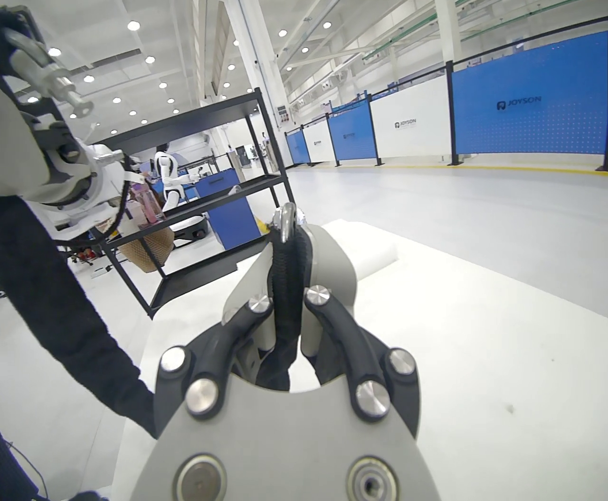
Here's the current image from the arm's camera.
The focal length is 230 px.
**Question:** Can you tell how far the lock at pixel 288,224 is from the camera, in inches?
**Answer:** I'd estimate 4.2 in.

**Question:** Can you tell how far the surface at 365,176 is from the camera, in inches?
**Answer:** I'd estimate 141.1 in.

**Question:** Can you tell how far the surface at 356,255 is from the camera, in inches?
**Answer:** I'd estimate 17.4 in.

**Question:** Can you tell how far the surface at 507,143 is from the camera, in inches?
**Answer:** I'd estimate 85.7 in.

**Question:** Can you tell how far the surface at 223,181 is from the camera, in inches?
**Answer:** I'd estimate 83.3 in.

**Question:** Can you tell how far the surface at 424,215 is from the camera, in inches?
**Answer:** I'd estimate 75.9 in.

